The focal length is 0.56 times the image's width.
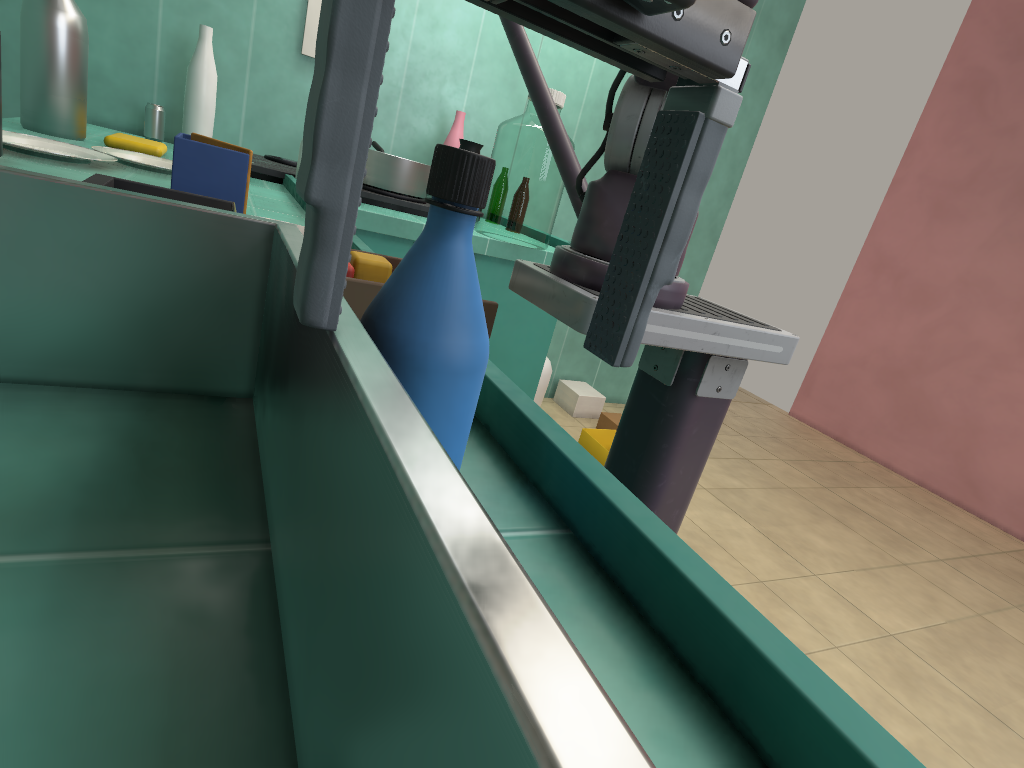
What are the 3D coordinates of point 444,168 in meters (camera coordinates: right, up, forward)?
(-0.029, 0.094, 0.254)

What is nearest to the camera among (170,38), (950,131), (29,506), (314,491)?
(314,491)

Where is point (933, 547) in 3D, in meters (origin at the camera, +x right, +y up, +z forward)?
(1.970, -0.764, 2.733)

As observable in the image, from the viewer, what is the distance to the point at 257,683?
0.192 m

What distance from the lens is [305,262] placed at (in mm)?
177

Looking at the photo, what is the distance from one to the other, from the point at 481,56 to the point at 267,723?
2.713 metres

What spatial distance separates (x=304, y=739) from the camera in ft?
0.545

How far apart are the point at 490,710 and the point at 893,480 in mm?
4208

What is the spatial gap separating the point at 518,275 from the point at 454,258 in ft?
0.991

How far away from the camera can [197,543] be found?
0.805ft

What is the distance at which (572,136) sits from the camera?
276.1cm

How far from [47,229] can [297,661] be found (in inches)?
10.66

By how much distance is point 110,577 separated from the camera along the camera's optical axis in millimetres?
217

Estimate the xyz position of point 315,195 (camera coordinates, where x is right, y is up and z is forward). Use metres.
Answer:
(-0.055, 0.053, 0.165)

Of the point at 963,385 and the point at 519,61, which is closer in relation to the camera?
the point at 519,61

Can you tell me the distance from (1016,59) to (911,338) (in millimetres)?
1636

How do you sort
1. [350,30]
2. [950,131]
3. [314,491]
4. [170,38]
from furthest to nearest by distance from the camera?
[950,131] > [170,38] > [314,491] > [350,30]

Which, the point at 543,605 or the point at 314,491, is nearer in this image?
the point at 543,605

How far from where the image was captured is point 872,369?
12.753ft

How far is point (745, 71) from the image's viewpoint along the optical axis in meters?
0.207

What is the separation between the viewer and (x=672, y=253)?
22.6 centimetres

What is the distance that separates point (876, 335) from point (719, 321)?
4040mm

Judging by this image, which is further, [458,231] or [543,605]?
[458,231]
